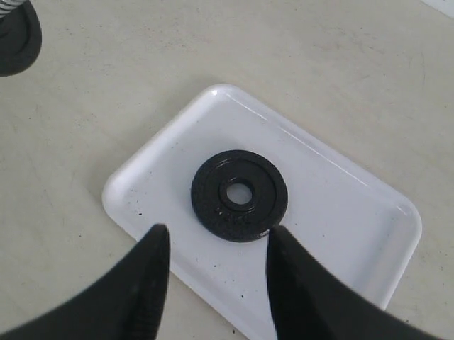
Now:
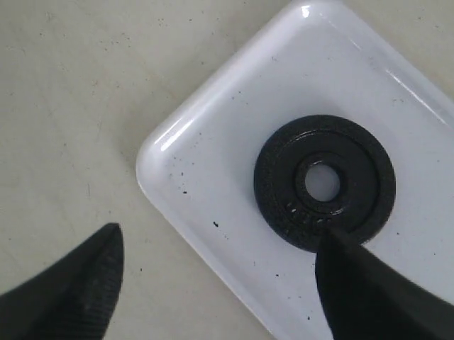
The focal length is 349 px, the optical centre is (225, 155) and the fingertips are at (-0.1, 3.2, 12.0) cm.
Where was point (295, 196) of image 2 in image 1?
[221, 203]
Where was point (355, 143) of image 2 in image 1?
[256, 164]
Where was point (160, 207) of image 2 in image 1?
[123, 226]
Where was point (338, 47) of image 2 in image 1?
[239, 112]
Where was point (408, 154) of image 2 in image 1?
[293, 171]
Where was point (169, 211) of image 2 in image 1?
[128, 227]
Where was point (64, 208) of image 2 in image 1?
[42, 237]
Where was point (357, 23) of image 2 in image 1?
[249, 98]
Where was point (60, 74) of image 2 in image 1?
[43, 143]
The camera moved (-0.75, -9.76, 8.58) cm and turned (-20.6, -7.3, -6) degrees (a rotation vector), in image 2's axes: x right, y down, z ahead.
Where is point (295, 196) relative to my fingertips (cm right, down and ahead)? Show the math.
In image 1: (221, 203)
Lens distortion: small
Corrected for the turn = (221, 203) rotated by (20.6, 7.3, 6) degrees = (268, 78)
Shift in y = 78 - 196 = -118 px
Pixels from centre = 78 - 155 = -77 px
Depth = (focal length * move down - pixels from centre * move ahead) / shift = (349 * (-9.76) - (-77) * 8.58) / (-118) = (-3406.24 - (-660.66)) / (-118) = -2745.58 / (-118) = 23.3 cm
Right of the camera = (x - centre x) * depth / focal length = (295 - 225) * 23.3 / 349 = 4.7 cm
Down from the camera = (y - centre y) * depth / focal length = (196 - 155) * 23.3 / 349 = 2.7 cm
From the fingertips = (right, down, depth) - fingertips = (4.7, 2.7, 23.3) - (-0.1, 3.2, 12.0) = (4.8, -0.5, 11.3) cm
Between the fingers? no
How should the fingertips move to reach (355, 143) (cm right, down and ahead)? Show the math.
In image 1: (256, 164)
Lens distortion: small
Corrected for the turn = (256, 164) rotated by (20.6, 7.3, 6) degrees = (311, 39)
Shift in y = 39 - 143 = -104 px
Pixels from centre = 39 - 155 = -116 px
Depth = (focal length * move down - pixels from centre * move ahead) / shift = (349 * (-9.76) - (-116) * 8.58) / (-104) = (-3406.24 - (-995.28)) / (-104) = -2410.96 / (-104) = 23.2 cm
Right of the camera = (x - centre x) * depth / focal length = (355 - 225) * 23.2 / 349 = 8.6 cm
Down from the camera = (y - centre y) * depth / focal length = (143 - 155) * 23.2 / 349 = -0.8 cm
From the fingertips = (right, down, depth) - fingertips = (8.6, -0.8, 23.2) - (-0.1, 3.2, 12.0) = (8.7, -4.0, 11.2) cm
Between the fingers? no
